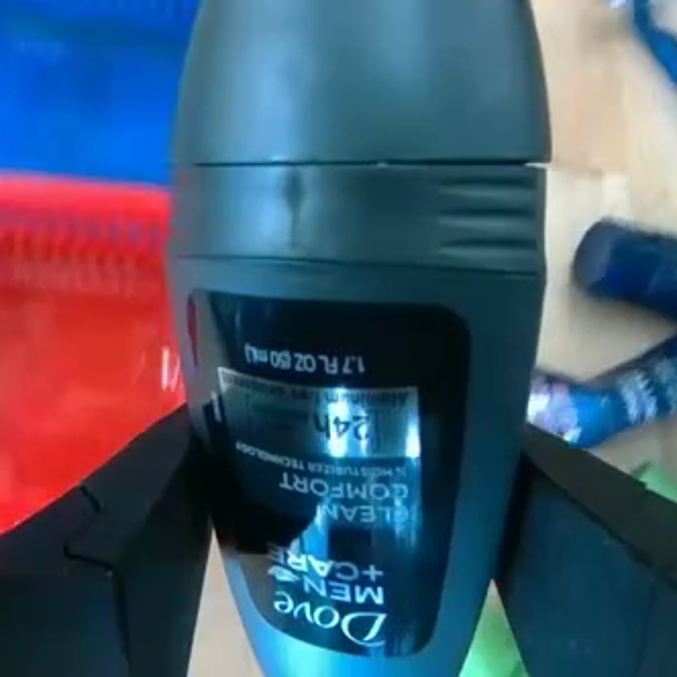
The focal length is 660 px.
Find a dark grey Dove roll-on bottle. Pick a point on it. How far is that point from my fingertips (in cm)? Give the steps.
Where the fingertips would meet: at (341, 432), depth: about 11.0 cm
Dark grey Dove roll-on bottle: at (347, 249), depth: about 6.6 cm
Forward = object depth - fingertip depth = 6.6 - 11.0 = -4.4 cm
Right of the fingertips: about -0.3 cm
Down from the fingertips: about -2.6 cm
Distance = sqrt(forward^2 + right^2 + down^2) = sqrt((-4.4)^2 + (-0.3)^2 + (-2.6)^2) = 5.1 cm
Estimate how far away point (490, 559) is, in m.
0.083
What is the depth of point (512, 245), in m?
0.068
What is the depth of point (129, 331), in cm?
25.2
